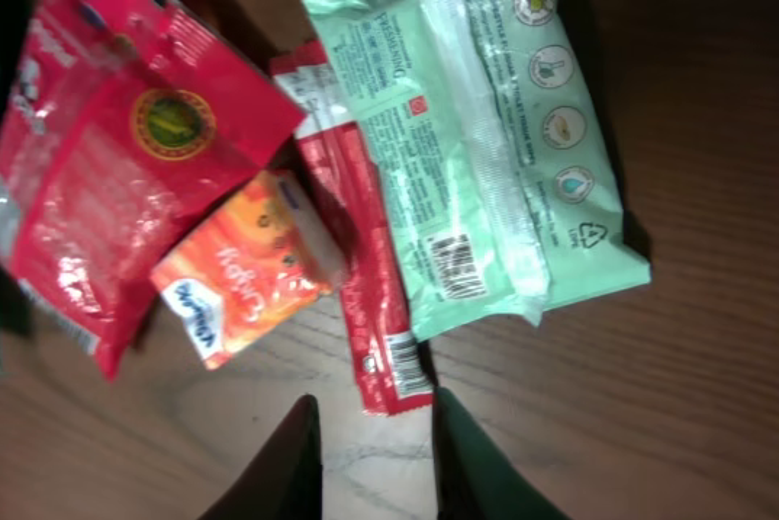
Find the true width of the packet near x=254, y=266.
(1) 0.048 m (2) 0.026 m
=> (1) 0.048 m
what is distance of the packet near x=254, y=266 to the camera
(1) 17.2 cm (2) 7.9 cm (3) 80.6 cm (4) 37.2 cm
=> (1) 17.2 cm
